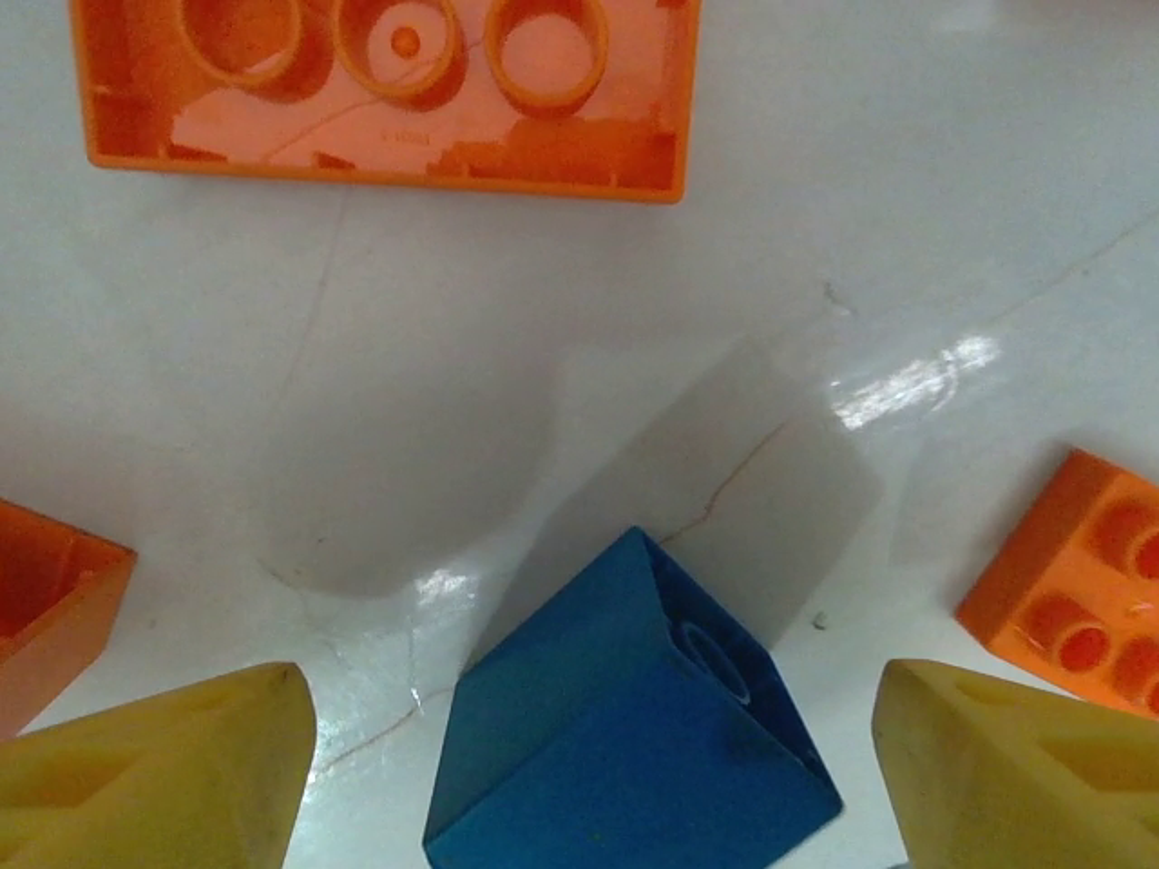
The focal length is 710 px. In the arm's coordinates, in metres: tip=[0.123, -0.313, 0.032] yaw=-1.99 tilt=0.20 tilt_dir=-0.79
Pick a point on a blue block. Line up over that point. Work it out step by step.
Blue block: at (629, 734)
Spot straight below the gripper: (592, 698)
Gap right in the picture ~ 0.003 m
Gap up in the picture ~ 0.007 m (measured in the arm's xy plane; from this camera angle, the point appears below the landing spot)
Picture right, in the arm's axes = (cos(yaw), sin(yaw)) = (cos(-1.99), sin(-1.99)) = (-0.407, -0.913)
Picture up, in the arm's axes = (-sin(yaw), cos(yaw)) = (0.913, -0.407)
Move = gap right * picture right + gap up * picture up = 0.003 * (-0.407, -0.913) + 0.007 * (0.913, -0.407) = (0.005, -0.006) m
New position = tip + move = (0.123, -0.313) + (0.005, -0.006) = (0.128, -0.319) m
Distance to move = sqrt(0.005**2 + (-0.006)**2) = 0.008 m
Lined up before moving (within 0.02 m)? 0.008 < 0.02, so yes
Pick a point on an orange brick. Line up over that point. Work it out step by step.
Orange brick: at (62, 574)
Spot straight below the gripper: (592, 698)
Gap right in the picture ~ -0.072 m
Gap up in the picture ~ 0.016 m
Picture right, in the arm's axes = (cos(yaw), sin(yaw)) = (cos(-1.99), sin(-1.99)) = (-0.407, -0.913)
Picture up, in the arm's axes = (-sin(yaw), cos(yaw)) = (0.913, -0.407)
Move = gap right * picture right + gap up * picture up = -0.072 * (-0.407, -0.913) + 0.016 * (0.913, -0.407) = (0.044, 0.059) m
New position = tip + move = (0.123, -0.313) + (0.044, 0.059) = (0.167, -0.254) m
Distance to move = sqrt(0.044**2 + 0.059**2) = 0.074 m
Lined up before moving (within 0.02 m)? 0.074 >= 0.02, so no
